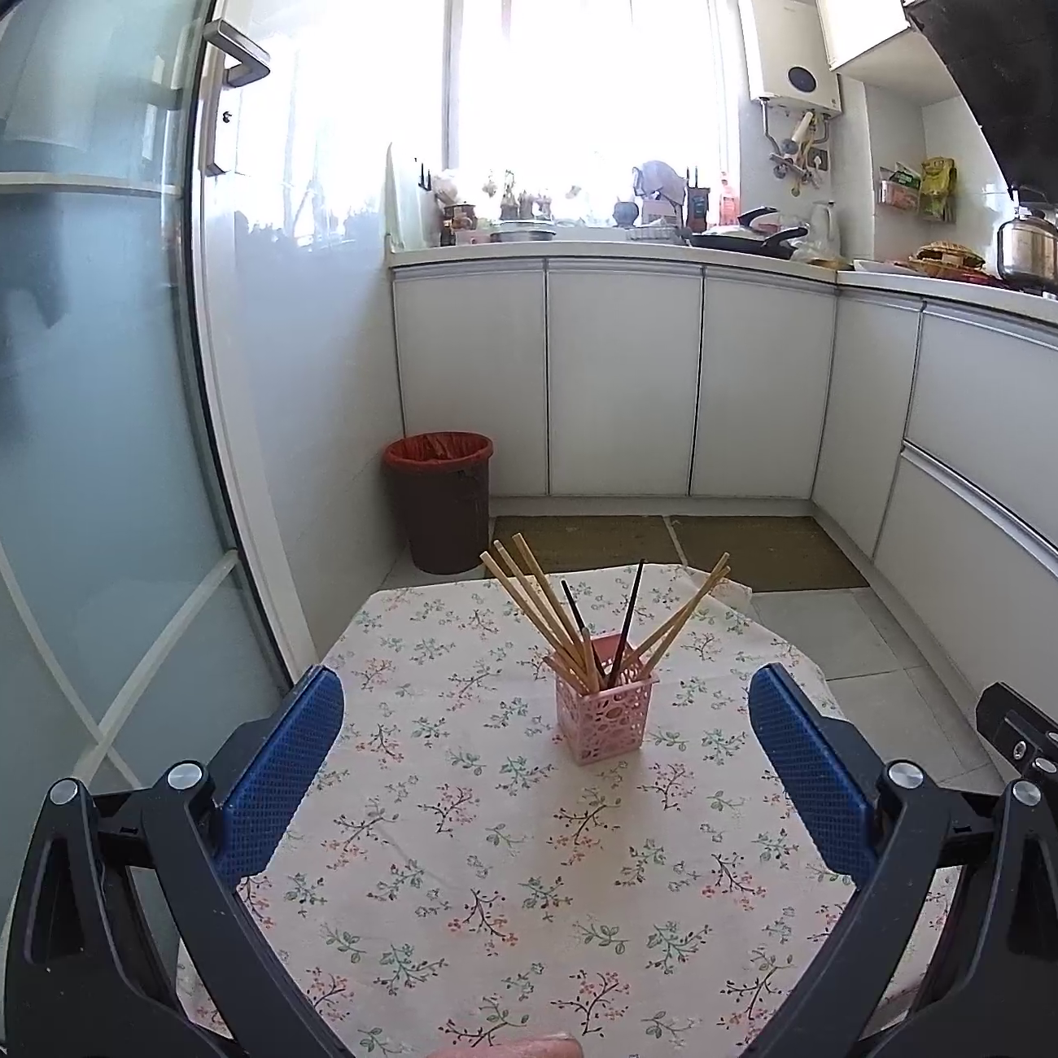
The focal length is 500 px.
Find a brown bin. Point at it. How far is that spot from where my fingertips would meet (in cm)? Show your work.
Where the fingertips would meet: at (548, 663), depth ≈ 13.1 cm
Brown bin: at (442, 501), depth ≈ 113.0 cm
Forward = object depth − fingertip depth = 113.0 − 13.1 = 99.9 cm
Right of the fingertips ≈ -24.4 cm
Down from the fingertips ≈ -10.6 cm
Distance = √(forward² + right² + down²) = √(99.9² + (-24.4)² + (-10.6)²) = 103.4 cm
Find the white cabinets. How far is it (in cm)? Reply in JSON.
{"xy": [621, 375], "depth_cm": 125.7}
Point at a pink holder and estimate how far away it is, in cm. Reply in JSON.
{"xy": [605, 706], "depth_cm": 41.6}
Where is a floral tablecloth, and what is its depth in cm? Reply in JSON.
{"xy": [468, 880], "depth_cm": 33.6}
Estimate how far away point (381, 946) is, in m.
0.27
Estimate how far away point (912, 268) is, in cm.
106.8
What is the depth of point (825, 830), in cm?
6.9
